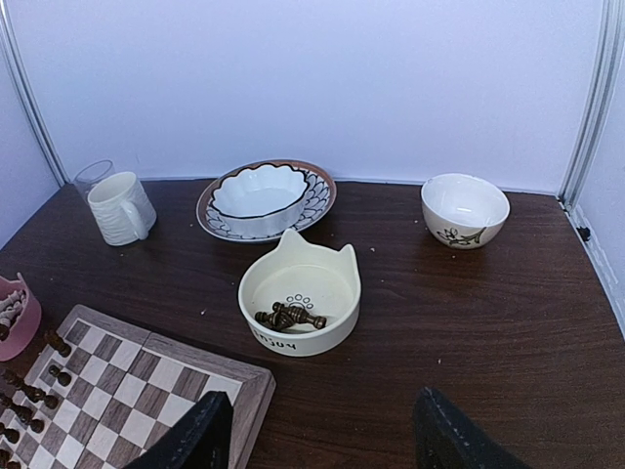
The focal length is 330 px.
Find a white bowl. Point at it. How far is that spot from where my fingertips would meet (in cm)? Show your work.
Where the fingertips would meet: at (322, 409), depth ≈ 9.2 cm
White bowl: at (303, 274), depth ≈ 38.6 cm
Forward = object depth − fingertip depth = 38.6 − 9.2 = 29.4 cm
Right of the fingertips ≈ -1.8 cm
Down from the fingertips ≈ -0.5 cm
Straight-line distance = √(forward² + right² + down²) = √(29.4² + (-1.8)² + (-0.5)²) = 29.5 cm
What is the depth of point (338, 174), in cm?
58.8
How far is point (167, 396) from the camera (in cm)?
25.9
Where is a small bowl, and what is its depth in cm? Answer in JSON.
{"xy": [465, 207], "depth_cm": 43.2}
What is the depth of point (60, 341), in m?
0.279
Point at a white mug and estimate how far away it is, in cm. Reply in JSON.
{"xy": [124, 214], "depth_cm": 44.5}
